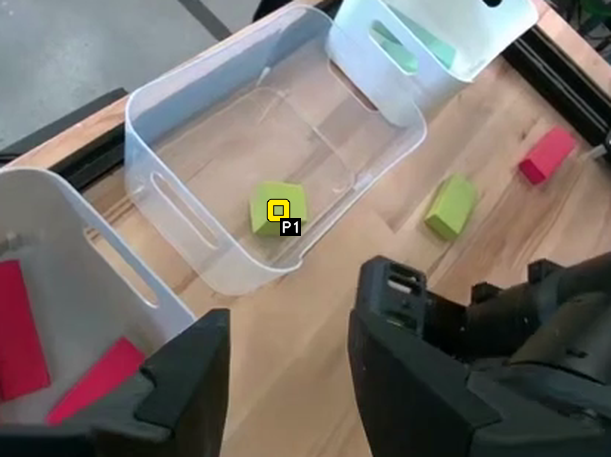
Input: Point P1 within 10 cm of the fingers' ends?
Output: no
